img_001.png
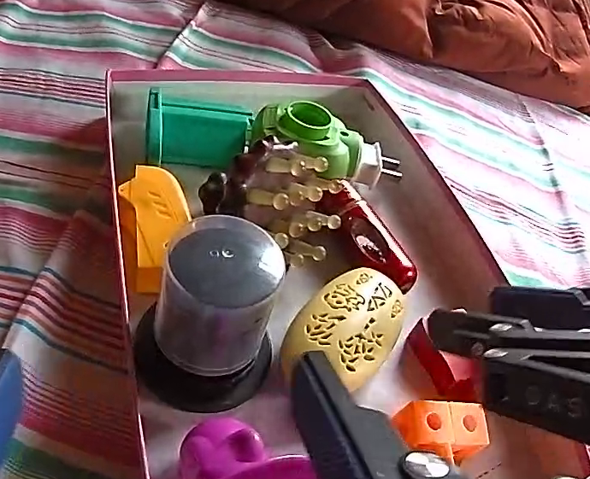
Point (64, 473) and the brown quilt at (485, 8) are fifty-six centimetres apart.
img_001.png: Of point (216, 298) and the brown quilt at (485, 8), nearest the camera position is point (216, 298).
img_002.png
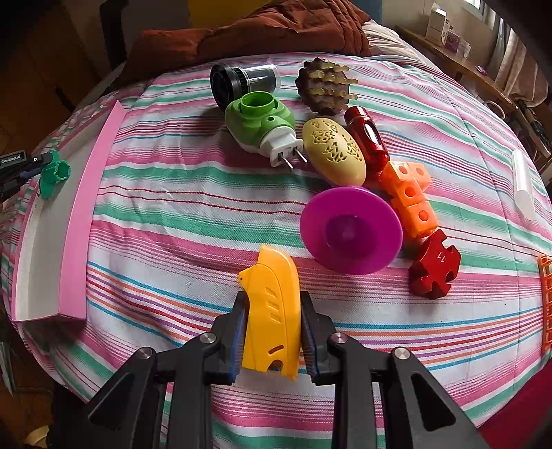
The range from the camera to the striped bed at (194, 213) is fifteen centimetres.
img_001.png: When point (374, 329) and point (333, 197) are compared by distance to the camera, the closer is point (374, 329).
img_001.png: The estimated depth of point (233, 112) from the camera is twenty-nine centimetres.
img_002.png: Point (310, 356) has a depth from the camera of seven centimetres.
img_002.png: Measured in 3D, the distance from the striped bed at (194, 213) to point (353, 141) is thirteen centimetres.
